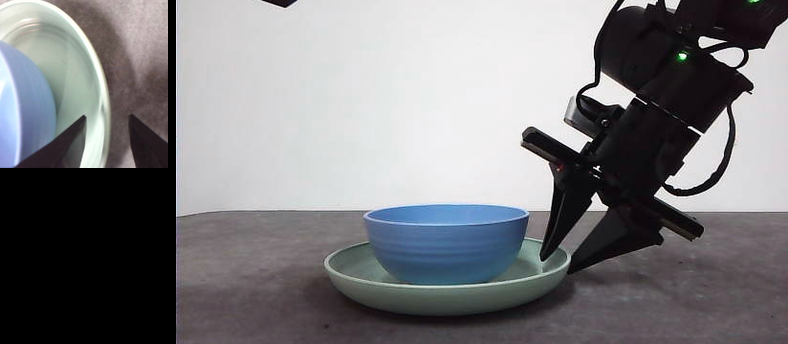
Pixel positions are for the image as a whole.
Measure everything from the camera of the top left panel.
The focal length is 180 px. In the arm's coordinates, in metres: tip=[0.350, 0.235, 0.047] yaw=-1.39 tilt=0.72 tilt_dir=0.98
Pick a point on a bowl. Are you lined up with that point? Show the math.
Bowl: at (5, 102)
Spot straight below the gripper: (108, 120)
Offset right in the image: about -0.106 m
Offset up in the image: about 0.009 m
Image right, in the arm's axes = (cos(yaw), sin(yaw)) = (cos(-1.39), sin(-1.39)) = (0.180, -0.984)
Image up, in the arm's axes = (-sin(yaw), cos(yaw)) = (0.984, 0.180)
Move = offset right * image right + offset up * image up = -0.106 * (0.180, -0.984) + 0.009 * (0.984, 0.180) = (-0.010, 0.106) m
Target = tip + move = (0.350, 0.235) + (-0.010, 0.106) = (0.340, 0.341) m
Distance to move = sqrt((-0.010)^2 + 0.106^2) = 0.106 m
Lined up (within 0.02 m)? 0.106 >= 0.02, so no
